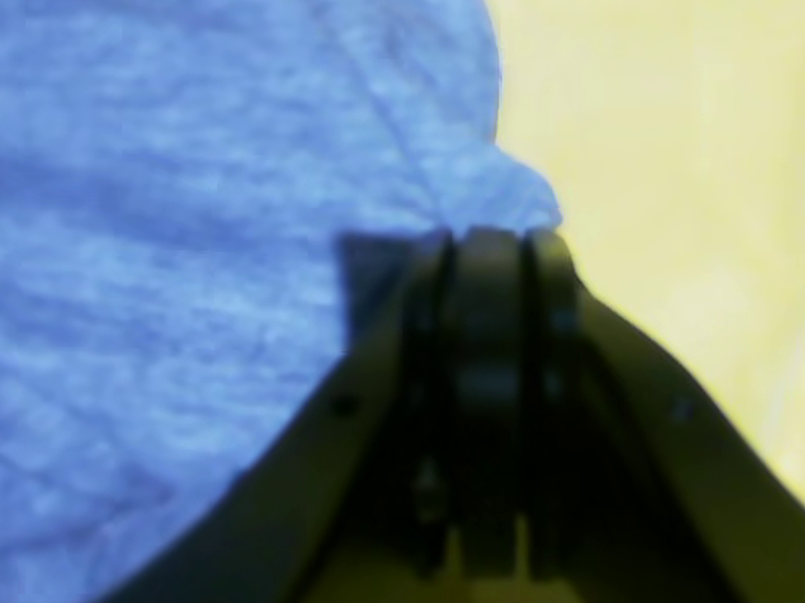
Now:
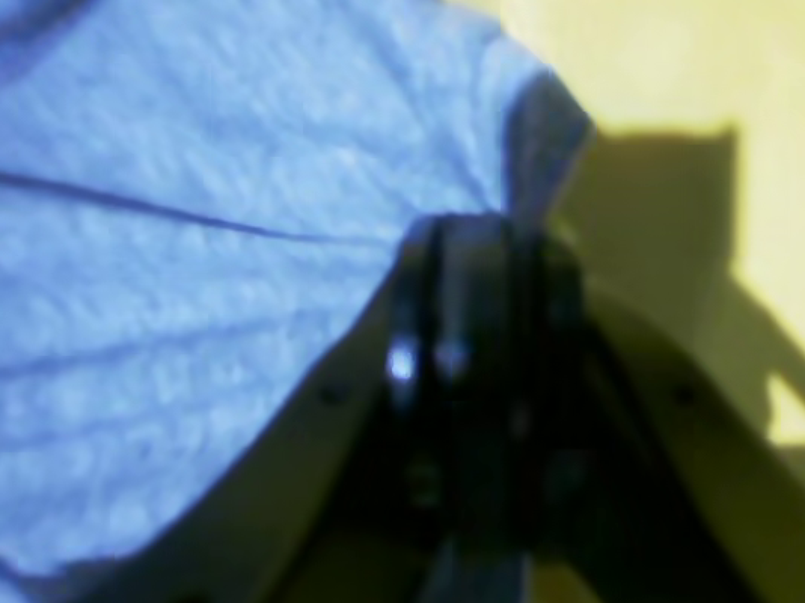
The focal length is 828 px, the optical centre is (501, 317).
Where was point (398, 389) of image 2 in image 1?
on the gripper
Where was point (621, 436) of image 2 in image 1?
on the gripper
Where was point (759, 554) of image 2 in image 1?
on the gripper
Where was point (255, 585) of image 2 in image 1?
on the gripper
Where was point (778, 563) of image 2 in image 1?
on the gripper
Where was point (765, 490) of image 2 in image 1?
on the gripper
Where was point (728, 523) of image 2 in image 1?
on the gripper
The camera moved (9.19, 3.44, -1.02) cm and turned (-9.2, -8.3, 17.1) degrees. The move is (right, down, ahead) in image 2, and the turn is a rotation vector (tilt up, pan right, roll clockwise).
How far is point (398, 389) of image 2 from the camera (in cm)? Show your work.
In image 1: it moves with the camera, so can't triangulate
Estimated depth ≈ 9.1 cm
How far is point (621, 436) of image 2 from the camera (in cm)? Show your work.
In image 1: it moves with the camera, so can't triangulate
Estimated depth ≈ 8.5 cm
